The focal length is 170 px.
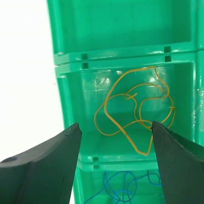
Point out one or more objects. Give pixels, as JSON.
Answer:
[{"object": "loose yellow wire", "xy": [137, 107]}]

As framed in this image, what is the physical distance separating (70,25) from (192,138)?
215 millimetres

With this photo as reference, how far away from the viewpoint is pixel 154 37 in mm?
244

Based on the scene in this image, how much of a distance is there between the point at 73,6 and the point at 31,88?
0.467 ft

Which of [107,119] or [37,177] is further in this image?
[107,119]

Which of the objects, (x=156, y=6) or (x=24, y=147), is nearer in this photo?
(x=156, y=6)

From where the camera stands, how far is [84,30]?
0.849 feet

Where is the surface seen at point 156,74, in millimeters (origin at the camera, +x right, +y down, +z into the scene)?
(81, -41, 250)

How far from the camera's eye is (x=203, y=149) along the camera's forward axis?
0.263 feet

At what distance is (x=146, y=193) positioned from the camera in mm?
283

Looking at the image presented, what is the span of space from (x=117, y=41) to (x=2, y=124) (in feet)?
0.792

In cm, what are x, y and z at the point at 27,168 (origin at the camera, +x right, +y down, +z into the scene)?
(-2.7, 2.4, 6.4)

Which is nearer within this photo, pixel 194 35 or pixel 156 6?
pixel 194 35

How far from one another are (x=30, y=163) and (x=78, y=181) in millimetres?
211

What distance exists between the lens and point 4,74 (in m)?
0.295

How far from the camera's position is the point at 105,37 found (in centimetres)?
25.7

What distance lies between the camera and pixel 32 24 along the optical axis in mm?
273

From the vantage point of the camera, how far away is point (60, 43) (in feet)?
0.737
